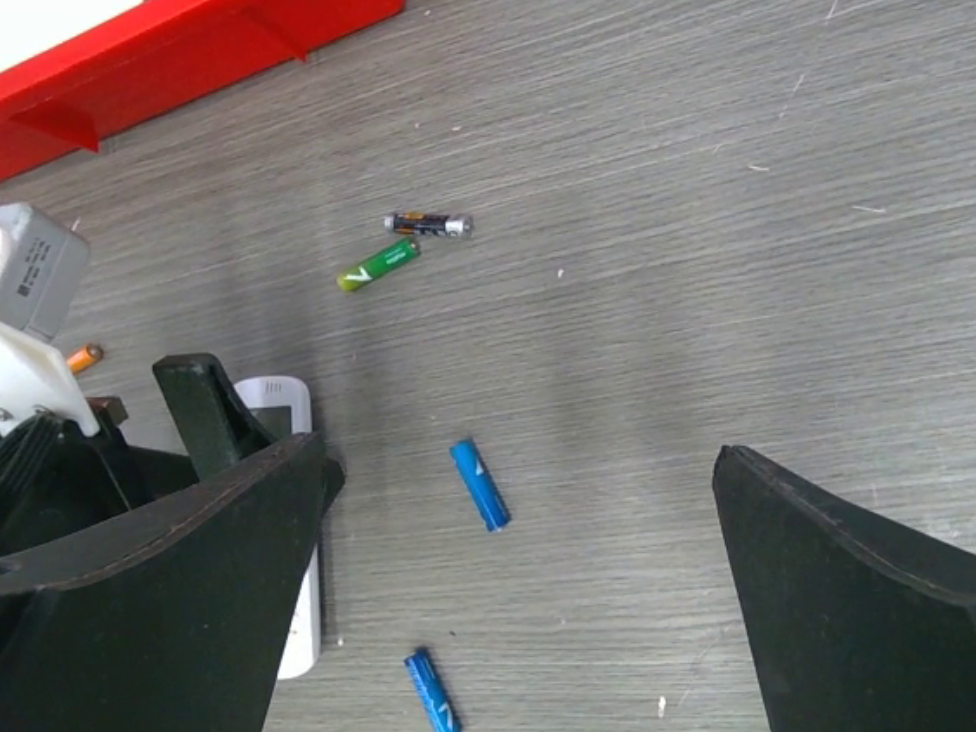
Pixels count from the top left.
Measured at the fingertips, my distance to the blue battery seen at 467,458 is 6.5 inches.
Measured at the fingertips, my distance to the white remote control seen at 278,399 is 8.5 inches.
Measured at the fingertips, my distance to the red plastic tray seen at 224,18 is 10.6 inches.
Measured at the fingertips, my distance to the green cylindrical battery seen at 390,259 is 8.0 inches.
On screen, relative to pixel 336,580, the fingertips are higher.
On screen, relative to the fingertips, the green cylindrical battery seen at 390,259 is higher.
